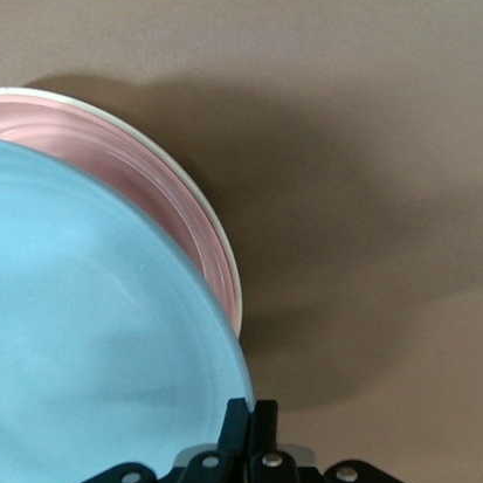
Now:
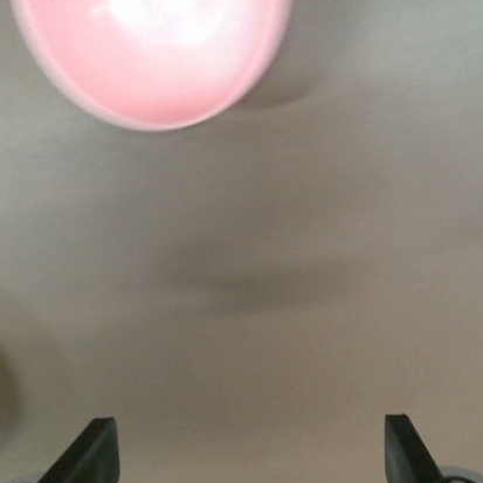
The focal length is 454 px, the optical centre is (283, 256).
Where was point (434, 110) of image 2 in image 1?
out of view
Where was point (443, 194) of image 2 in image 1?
out of view
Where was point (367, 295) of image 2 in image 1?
out of view
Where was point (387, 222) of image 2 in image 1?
out of view
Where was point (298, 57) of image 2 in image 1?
out of view
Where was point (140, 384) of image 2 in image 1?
out of view
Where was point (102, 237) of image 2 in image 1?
out of view
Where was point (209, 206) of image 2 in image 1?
out of view
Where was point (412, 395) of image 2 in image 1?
out of view
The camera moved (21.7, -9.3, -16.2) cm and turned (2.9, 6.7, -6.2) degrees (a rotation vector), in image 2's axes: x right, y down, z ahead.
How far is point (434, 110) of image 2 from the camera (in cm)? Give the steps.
Match in image 1: out of view, so can't triangulate
Estimated depth ~ 26.7 cm
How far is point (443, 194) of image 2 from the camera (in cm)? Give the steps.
Match in image 1: out of view, so can't triangulate
Estimated depth ~ 28.5 cm
